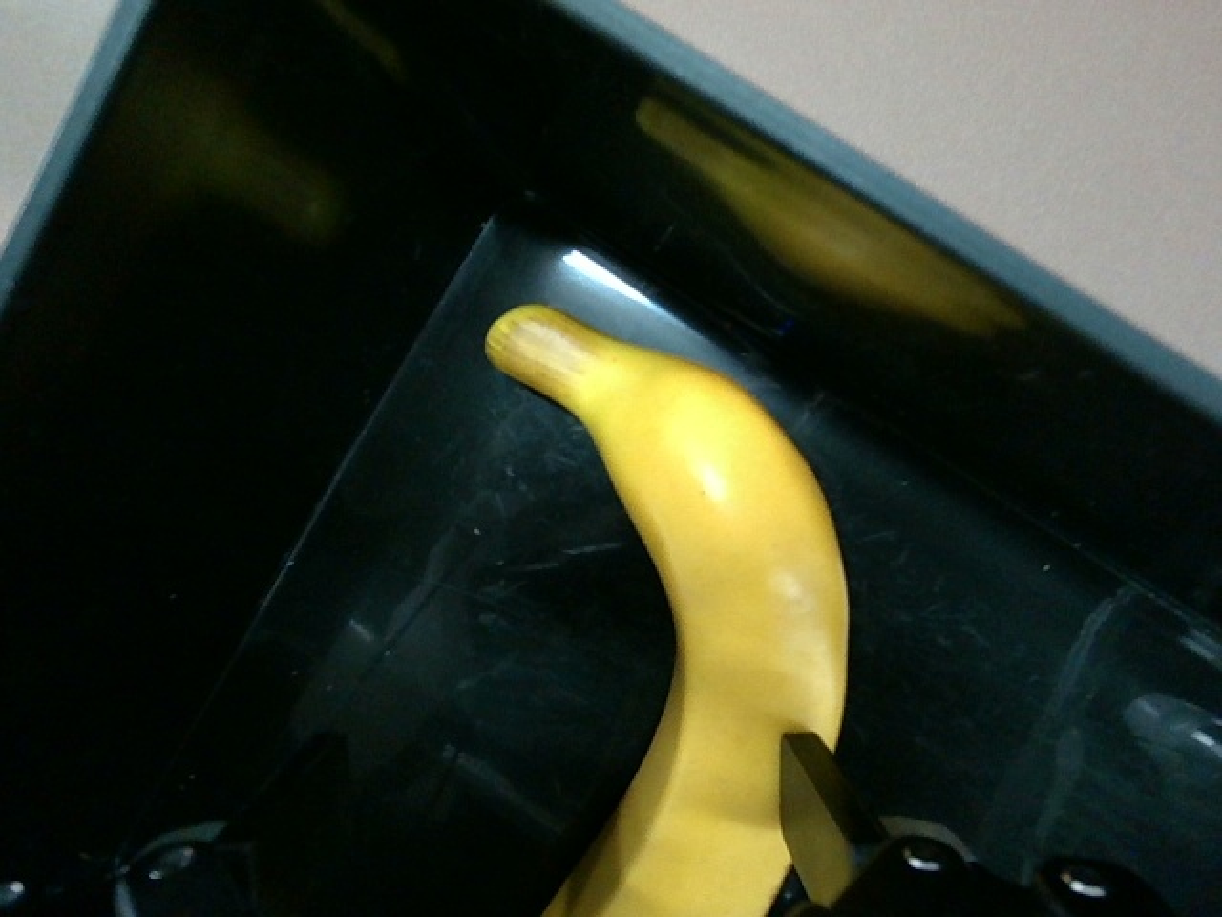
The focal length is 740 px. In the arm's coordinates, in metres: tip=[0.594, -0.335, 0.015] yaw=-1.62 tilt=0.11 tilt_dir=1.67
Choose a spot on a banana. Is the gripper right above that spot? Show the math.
Banana: at (736, 554)
Going straight down, the gripper lands at: (585, 706)
Error right in the picture ≈ 0.037 m
Error up in the picture ≈ 0.046 m
Picture right, in the arm's axes = (cos(yaw), sin(yaw)) = (cos(-1.62), sin(-1.62)) = (-0.049, -0.999)
Picture up, in the arm's axes = (-sin(yaw), cos(yaw)) = (0.999, -0.049)
Move = error right * picture right + error up * picture up = 0.037 * (-0.049, -0.999) + 0.046 * (0.999, -0.049) = (0.044, -0.039) m
New position = tip + move = (0.594, -0.335) + (0.044, -0.039) = (0.638, -0.374) m
Length of the move = sqrt(0.044^2 + (-0.039)^2) = 0.059 m
Lined up (within 0.02 m)? 0.059 >= 0.02, so no
